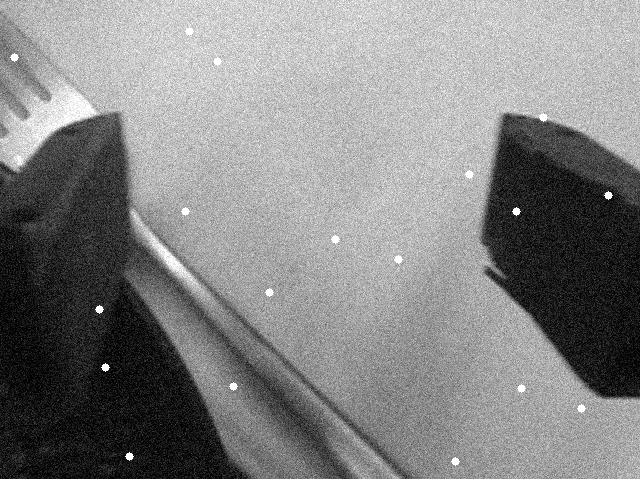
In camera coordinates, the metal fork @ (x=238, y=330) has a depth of 12.9 cm.
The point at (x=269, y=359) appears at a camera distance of 13.0 cm.
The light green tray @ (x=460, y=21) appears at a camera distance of 15.5 cm.
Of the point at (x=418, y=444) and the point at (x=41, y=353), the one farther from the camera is the point at (x=418, y=444).
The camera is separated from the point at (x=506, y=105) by 15.5 cm.
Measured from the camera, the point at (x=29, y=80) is 12.6 cm away.
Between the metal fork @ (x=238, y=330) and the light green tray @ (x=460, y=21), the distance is 9.5 cm.
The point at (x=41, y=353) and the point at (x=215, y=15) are 9.3 cm apart.
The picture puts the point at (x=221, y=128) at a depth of 13.6 cm.
